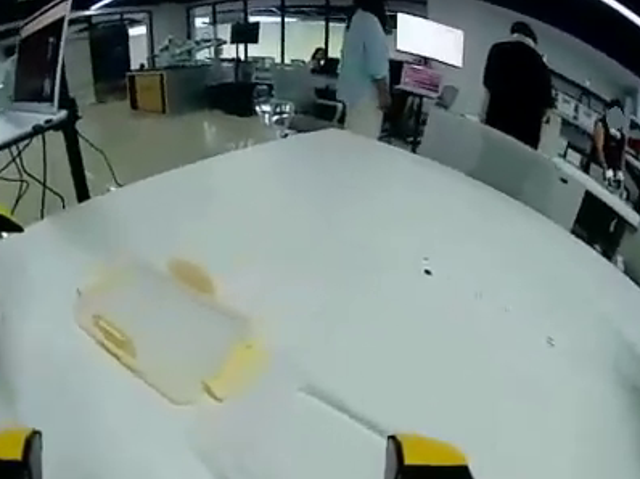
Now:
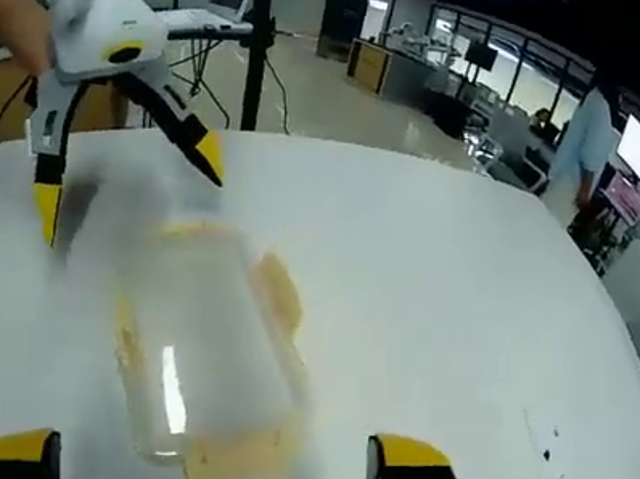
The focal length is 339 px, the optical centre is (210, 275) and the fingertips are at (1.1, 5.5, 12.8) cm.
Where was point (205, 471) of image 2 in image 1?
[221, 386]
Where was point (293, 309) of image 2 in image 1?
[210, 278]
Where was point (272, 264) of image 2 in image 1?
[178, 265]
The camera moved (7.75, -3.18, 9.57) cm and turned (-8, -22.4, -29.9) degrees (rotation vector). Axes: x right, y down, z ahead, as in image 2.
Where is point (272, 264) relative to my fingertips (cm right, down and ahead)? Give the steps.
Match in image 1: (178, 265)
Lens distortion: small
With the camera's turn undone = (178, 265) rotated by (8, 22.4, 29.9) degrees = (331, 237)
Shift in x = 331 - 272 = 59 px
Pixels from centre = 331 - 210 = 121 px
Depth = (focal length * move right - pixels from centre * move ahead) / shift = (339 * 7.75 - 121 * 9.57) / 59 = (2627.25 - 1157.97) / 59 = 1469.28 / 59 = 24.9 cm
Right of the camera = (x - centre x) * depth / focal length = (272 - 210) * 24.9 / 339 = 4.6 cm
Down from the camera = (y - centre y) * depth / focal length = (264 - 275) * 24.9 / 339 = -0.8 cm
From the fingertips = (right, down, depth) - fingertips = (4.6, -0.8, 24.9) - (1.1, 5.5, 12.8) = (3.5, -6.3, 12.1) cm
Between the fingers? no
